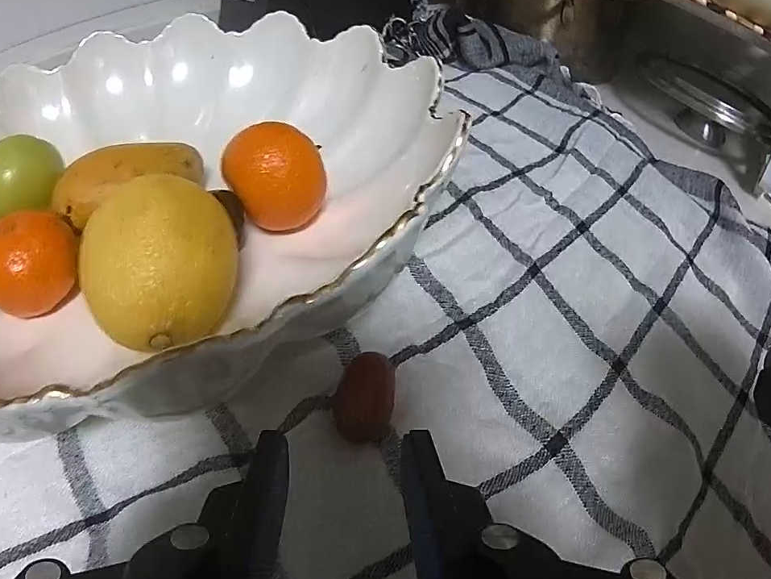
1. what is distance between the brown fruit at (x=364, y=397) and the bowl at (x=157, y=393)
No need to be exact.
3 in.
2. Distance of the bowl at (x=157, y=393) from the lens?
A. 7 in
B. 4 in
B
